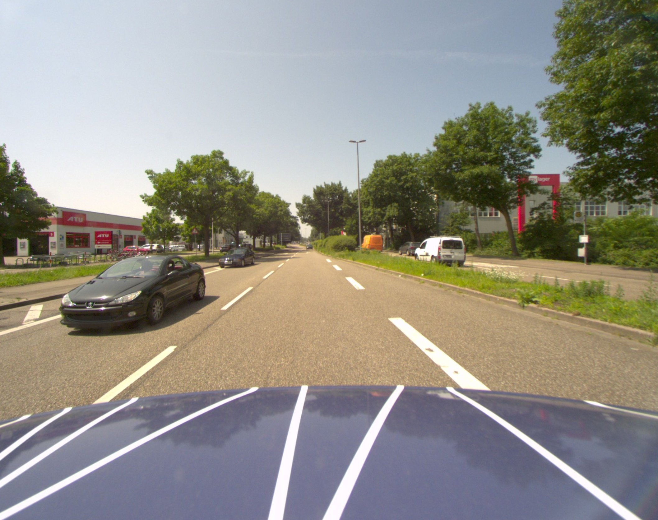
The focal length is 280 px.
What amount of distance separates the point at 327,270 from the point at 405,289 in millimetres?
7266

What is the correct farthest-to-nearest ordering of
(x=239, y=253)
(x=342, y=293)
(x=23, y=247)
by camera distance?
(x=23, y=247) → (x=239, y=253) → (x=342, y=293)

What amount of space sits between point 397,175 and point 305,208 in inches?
851

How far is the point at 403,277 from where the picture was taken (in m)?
12.0

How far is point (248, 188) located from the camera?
28826 mm

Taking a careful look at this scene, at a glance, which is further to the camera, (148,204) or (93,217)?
(93,217)

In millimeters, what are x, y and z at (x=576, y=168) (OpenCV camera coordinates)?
(14639, -5484, 17984)

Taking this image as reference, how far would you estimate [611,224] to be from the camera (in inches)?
1044

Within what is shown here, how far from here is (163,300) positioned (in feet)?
19.2

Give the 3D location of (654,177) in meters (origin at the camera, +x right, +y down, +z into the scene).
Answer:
(16.05, -4.16, 15.38)

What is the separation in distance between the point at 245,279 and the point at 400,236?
151ft

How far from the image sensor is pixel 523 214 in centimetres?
5229

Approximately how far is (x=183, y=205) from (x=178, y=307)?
21809mm

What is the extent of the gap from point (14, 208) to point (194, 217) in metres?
12.8

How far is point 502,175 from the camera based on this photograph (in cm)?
2605

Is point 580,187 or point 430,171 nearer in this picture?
point 580,187

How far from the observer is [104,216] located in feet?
149

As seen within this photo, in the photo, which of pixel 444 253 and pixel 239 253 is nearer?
pixel 444 253

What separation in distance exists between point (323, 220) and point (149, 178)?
4086cm

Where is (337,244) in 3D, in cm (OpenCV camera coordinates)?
(82, -173, 3140)

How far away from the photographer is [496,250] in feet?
127

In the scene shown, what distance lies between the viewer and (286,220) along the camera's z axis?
55936mm

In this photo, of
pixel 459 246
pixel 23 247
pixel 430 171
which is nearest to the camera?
pixel 459 246
